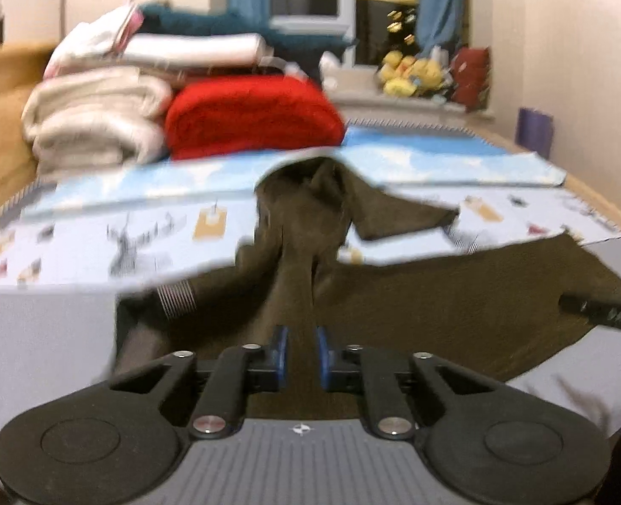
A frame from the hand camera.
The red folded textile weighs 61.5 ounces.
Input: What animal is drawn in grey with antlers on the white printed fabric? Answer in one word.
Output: Deer
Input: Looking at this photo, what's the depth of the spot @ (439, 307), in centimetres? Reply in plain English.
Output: Roughly 40.0 cm.
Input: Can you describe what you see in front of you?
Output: A dark olive-brown piece of fabric lies spread out on a bed-like surface with printed sheets, in front of your black gripper, with folded bedding piled behind it and soft toys near a window.
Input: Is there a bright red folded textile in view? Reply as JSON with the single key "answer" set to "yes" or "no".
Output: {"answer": "yes"}
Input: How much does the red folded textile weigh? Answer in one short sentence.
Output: The red folded textile weighs 61.5 ounces.
